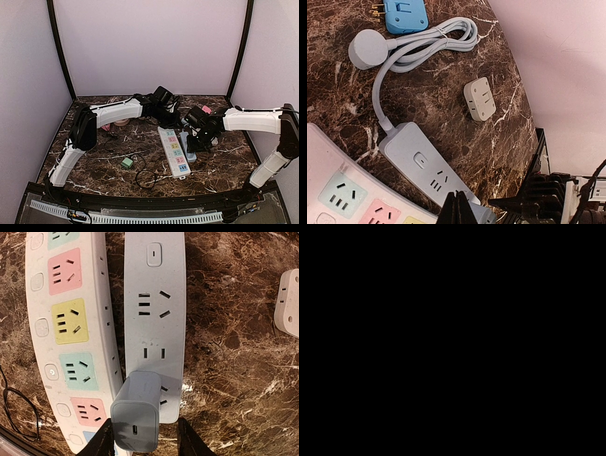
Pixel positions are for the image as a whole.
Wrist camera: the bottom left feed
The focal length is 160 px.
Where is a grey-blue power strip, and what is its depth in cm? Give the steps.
Pixel: (154, 302)
Edge pixels: (124, 327), (185, 327)
Span in the image = 185 − 124 = 61 px
Real span ≈ 4.3 cm
Distance = focal length × real span / span in the image = 160 × 4.3 / 61 = 11.3 cm
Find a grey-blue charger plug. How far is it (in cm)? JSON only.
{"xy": [138, 411], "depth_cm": 8.1}
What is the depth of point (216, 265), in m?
0.12
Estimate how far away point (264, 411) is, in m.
0.14
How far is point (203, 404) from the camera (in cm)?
14.9
